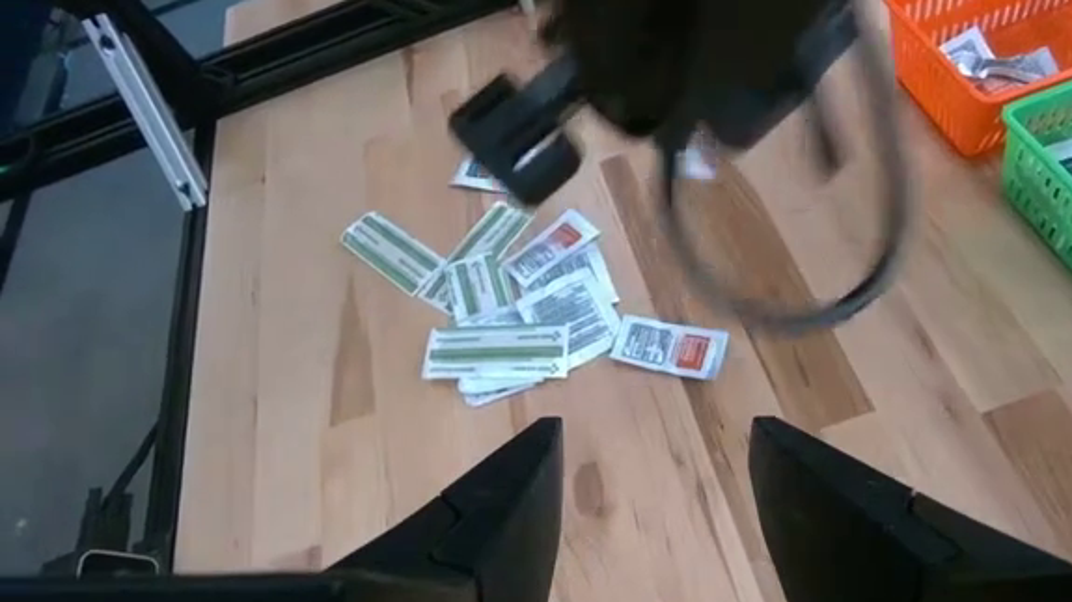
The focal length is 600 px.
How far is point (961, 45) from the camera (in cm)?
38.7
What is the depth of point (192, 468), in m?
0.378
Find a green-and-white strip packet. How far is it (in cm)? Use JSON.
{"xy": [383, 245], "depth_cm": 43.2}
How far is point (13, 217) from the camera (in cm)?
54.1
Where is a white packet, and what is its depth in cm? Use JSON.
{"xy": [668, 347], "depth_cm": 34.6}
